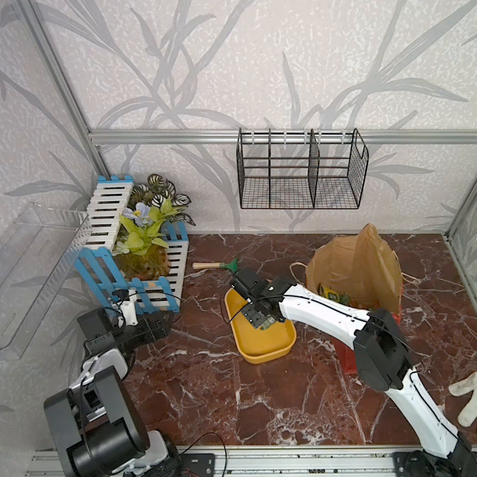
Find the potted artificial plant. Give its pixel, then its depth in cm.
(144, 252), 92.3 cm
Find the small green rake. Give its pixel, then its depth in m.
(233, 266), 1.161 m
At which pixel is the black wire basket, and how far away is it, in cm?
(275, 169), 107.5 cm
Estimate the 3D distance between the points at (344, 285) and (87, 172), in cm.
85.6
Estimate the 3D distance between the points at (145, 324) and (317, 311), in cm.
42.7
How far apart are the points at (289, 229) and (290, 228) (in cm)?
0.6
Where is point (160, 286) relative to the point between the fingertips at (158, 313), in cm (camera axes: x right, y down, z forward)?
0.0, -7.2, 2.1
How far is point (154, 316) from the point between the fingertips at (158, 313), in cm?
9.3
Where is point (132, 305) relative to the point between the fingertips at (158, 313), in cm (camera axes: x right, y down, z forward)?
-3.0, -3.5, -9.0
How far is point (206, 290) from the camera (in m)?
1.08
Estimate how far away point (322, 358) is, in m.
0.93
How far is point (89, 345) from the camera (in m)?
0.69
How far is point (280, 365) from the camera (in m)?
0.92
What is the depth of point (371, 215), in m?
1.23
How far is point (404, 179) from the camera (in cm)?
111.3
